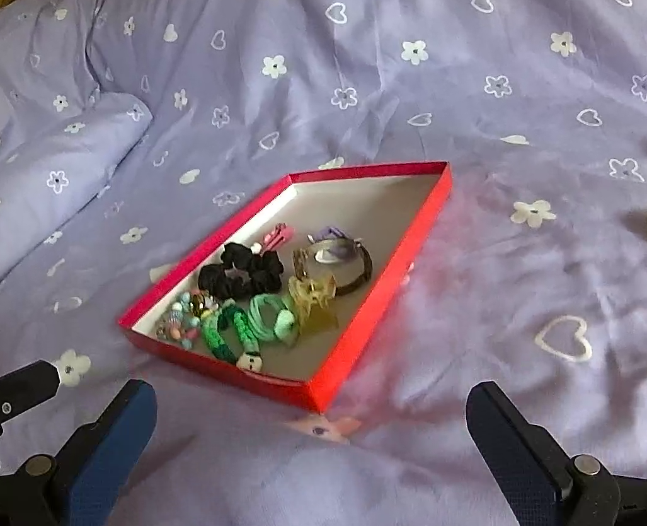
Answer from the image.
Q: Guess how far the surface at (x=496, y=250) is from the lens. I need it in centimeters. Just the number.
A: 28.5
Q: Looking at this photo, what's the depth of the surface at (x=368, y=359), in centimeters? Just the number.
A: 22.5
Q: What's the distance from my viewpoint to the surface at (x=367, y=360), in centimeters? Just the number.
A: 22.5
